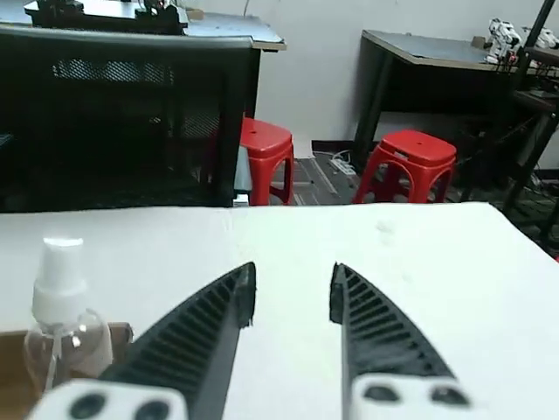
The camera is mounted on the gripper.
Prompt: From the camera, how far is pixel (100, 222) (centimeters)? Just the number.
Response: 48.2

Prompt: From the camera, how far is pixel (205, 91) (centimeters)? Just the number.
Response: 60.0

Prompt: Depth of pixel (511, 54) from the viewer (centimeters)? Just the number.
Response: 181.8

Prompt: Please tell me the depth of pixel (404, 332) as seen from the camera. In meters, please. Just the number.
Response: 0.095

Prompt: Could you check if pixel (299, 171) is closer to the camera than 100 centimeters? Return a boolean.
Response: false

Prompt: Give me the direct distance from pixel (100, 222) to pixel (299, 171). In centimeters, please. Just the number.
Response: 164.0

